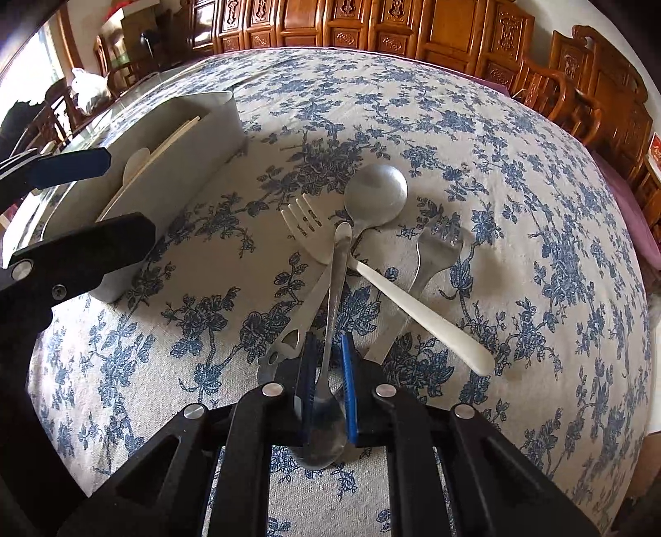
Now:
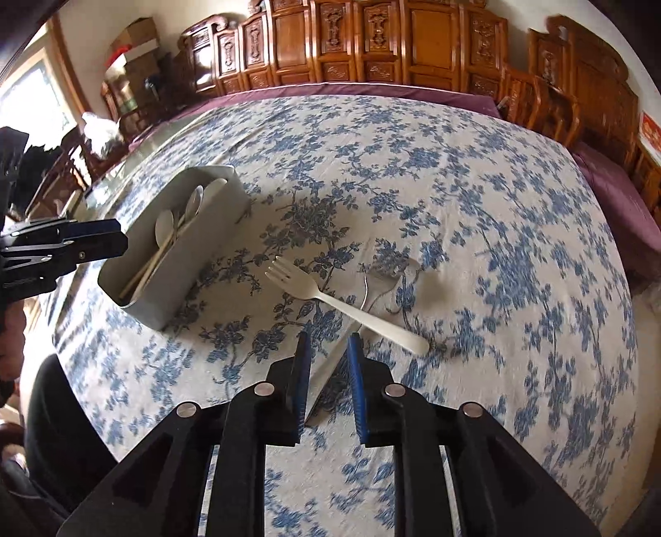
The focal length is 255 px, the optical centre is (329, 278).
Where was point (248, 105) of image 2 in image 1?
[250, 55]
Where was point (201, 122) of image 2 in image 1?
[195, 69]
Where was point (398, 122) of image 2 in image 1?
[424, 83]
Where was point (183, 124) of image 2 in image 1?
[175, 72]
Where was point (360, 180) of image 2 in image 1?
[389, 129]
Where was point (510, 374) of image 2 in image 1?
[566, 382]
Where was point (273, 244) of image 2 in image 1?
[275, 190]
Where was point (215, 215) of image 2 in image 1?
[199, 146]
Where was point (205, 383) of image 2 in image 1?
[169, 390]
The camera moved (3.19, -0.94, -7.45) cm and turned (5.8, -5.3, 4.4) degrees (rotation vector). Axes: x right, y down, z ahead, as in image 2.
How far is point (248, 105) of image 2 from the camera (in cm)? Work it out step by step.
In image 1: (250, 55)
Lens distortion: too large to triangulate
Depth ≈ 58.4 cm
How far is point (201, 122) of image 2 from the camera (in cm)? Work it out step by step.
In image 1: (195, 69)
Lens distortion: too large to triangulate
Depth ≈ 58.7 cm
